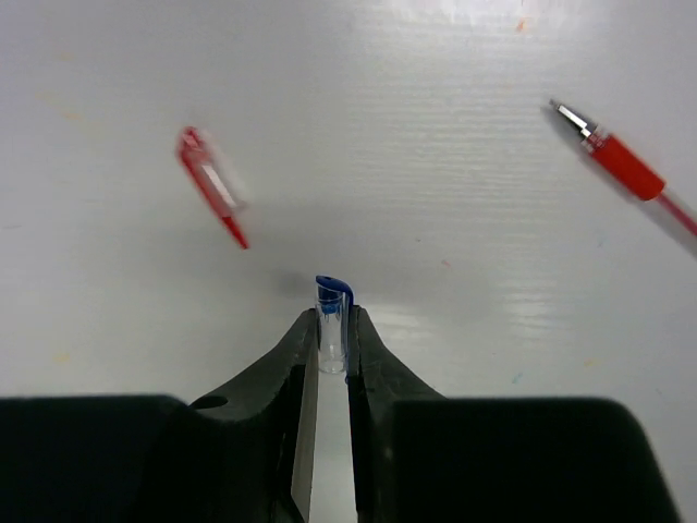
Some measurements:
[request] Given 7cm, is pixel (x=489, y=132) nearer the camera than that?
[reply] Nope
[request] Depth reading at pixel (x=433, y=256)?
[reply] About 18.5cm
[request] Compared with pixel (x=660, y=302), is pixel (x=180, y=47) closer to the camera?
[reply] Yep
